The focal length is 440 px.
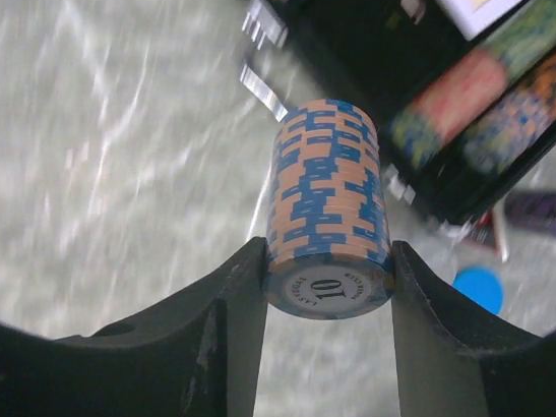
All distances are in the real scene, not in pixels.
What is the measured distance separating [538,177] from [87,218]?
13.60 inches

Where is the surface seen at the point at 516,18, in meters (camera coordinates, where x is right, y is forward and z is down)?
(0.175, 0.297, -0.140)

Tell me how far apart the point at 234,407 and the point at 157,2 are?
28.4 centimetres

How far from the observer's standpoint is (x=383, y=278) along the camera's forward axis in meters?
0.127

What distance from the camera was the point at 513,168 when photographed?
1.009 ft

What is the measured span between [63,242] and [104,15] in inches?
5.94

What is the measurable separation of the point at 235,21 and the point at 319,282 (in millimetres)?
243

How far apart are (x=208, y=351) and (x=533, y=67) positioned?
33.1 cm

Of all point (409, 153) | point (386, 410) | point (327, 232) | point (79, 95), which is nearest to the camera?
point (327, 232)

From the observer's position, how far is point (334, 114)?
0.158 meters

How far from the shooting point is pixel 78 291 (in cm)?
31.5

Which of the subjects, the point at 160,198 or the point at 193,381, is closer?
the point at 193,381

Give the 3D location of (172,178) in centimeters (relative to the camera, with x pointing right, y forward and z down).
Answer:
(-7.1, 31.6, -2.1)

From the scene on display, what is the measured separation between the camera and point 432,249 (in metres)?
0.336

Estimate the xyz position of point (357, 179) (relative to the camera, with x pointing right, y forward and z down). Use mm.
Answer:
(26, 139, -9)

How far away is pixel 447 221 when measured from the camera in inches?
11.68

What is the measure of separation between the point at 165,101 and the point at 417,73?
182mm

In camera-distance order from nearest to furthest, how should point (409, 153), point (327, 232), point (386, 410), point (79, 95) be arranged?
point (327, 232) < point (409, 153) < point (79, 95) < point (386, 410)

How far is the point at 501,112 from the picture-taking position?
295 mm

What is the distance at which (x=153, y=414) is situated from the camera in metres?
0.065

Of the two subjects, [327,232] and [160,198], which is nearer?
[327,232]

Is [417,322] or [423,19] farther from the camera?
[423,19]

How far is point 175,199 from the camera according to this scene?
31.7 centimetres
